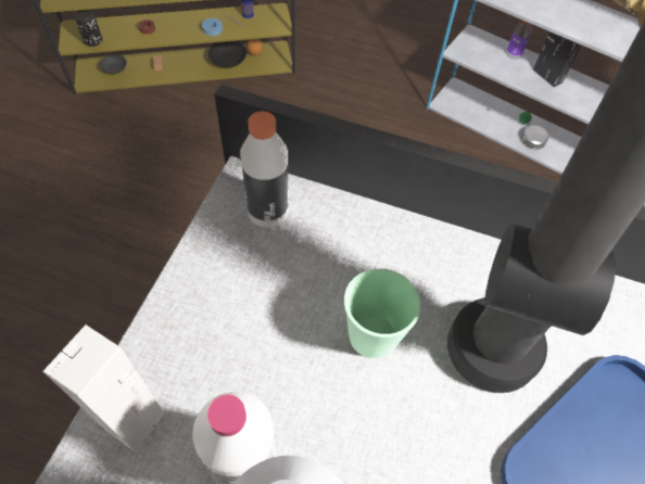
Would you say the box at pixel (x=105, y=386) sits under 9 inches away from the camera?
Nope.
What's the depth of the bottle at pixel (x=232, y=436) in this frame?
Approx. 18.2 inches.
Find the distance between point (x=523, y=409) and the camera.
Approx. 25.1 inches.
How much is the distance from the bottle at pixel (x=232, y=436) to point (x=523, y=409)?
Approx. 13.6 inches.
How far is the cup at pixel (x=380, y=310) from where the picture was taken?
Approx. 26.7 inches.
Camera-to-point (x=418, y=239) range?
Approx. 29.7 inches.
